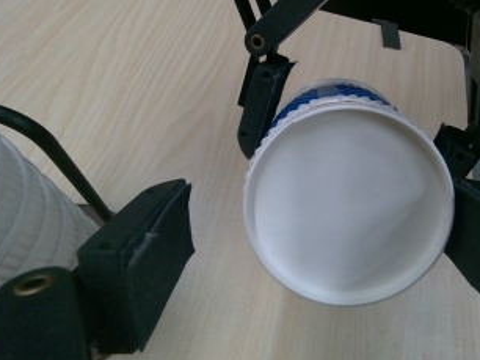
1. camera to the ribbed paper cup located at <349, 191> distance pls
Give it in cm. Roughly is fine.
The distance from the camera to the ribbed paper cup located at <349, 191> is 8 cm.
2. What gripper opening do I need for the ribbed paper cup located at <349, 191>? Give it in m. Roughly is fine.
A gripper closing on the ribbed paper cup located at <349, 191> needs an opening of about 0.05 m.
